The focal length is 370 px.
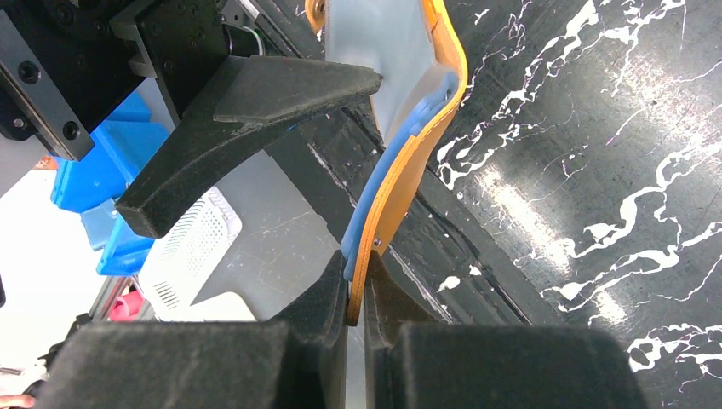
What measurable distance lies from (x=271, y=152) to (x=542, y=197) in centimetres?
33.6

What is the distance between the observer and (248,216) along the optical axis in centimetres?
54.1

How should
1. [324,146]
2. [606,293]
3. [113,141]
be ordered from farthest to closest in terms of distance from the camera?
[113,141], [324,146], [606,293]

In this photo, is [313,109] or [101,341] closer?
[101,341]

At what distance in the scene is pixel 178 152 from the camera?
0.463 feet

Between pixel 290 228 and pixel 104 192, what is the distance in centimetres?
37.6

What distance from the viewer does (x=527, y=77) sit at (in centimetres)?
33.0

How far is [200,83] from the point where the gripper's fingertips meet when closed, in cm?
10.4

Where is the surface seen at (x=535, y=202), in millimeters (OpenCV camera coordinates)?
(164, -5, 345)

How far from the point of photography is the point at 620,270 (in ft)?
1.051

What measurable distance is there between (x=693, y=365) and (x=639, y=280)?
79 mm

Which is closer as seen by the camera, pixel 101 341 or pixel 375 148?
pixel 101 341

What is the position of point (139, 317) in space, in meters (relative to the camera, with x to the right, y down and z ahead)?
(-0.458, 0.224, 0.753)

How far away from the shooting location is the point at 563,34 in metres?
0.311

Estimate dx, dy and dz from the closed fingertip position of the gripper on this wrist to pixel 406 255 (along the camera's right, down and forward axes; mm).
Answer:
(53, 35, 274)

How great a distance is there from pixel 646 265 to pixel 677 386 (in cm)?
10.9

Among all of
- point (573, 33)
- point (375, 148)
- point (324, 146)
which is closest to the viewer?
point (573, 33)

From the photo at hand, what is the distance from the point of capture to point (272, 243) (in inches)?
20.68

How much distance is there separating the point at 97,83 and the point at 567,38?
13.33 inches

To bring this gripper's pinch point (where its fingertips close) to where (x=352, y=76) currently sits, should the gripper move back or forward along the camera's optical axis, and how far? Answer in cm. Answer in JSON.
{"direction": "forward", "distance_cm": 2.0}

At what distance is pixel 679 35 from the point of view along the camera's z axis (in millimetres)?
275

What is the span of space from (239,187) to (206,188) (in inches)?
15.97

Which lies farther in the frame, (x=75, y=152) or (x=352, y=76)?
(x=352, y=76)

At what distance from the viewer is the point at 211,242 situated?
1.908 feet

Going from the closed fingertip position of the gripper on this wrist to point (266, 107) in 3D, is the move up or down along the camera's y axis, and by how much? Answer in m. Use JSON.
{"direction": "up", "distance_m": 0.061}

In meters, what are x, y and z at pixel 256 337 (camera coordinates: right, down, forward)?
(-0.009, 0.011, 0.033)

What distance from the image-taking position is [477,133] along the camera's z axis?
0.361 m
